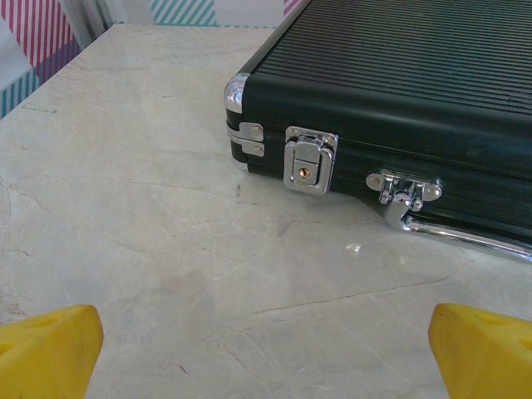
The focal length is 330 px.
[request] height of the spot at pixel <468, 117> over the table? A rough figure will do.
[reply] approx. 7cm
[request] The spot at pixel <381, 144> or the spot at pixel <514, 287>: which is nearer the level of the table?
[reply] the spot at pixel <514, 287>
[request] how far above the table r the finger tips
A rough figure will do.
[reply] approx. 6cm
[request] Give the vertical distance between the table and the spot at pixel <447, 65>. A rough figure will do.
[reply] approx. 7cm
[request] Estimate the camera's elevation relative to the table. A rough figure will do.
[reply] approx. 15cm
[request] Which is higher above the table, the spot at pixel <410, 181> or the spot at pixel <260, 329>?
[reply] the spot at pixel <410, 181>
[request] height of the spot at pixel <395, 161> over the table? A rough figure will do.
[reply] approx. 5cm
